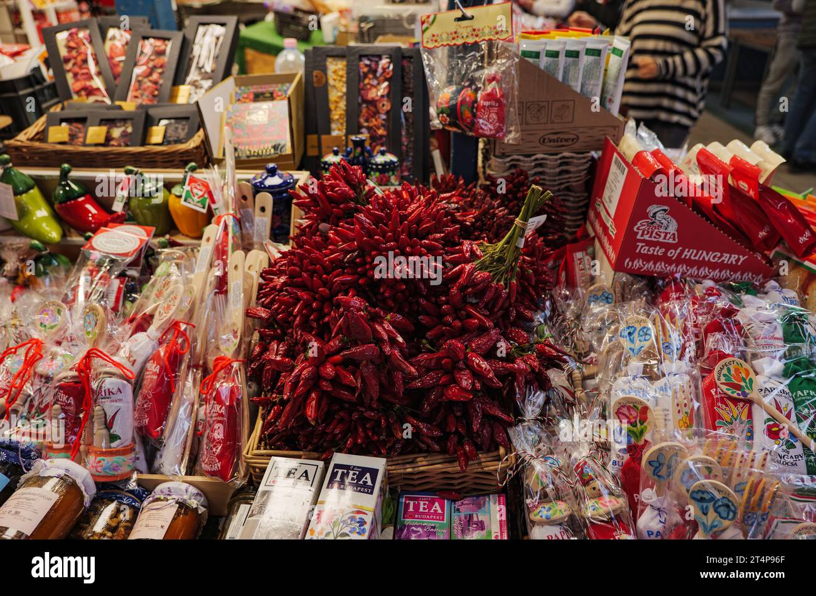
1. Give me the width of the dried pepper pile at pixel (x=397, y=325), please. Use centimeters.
40.9 cm
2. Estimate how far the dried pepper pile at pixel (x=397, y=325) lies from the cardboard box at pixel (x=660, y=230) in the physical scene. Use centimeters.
44.5 cm
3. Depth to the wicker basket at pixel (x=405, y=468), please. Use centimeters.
99.7 cm
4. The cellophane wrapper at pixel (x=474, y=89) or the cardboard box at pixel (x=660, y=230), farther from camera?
The cellophane wrapper
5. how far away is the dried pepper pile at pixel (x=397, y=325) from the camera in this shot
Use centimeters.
99.3 cm
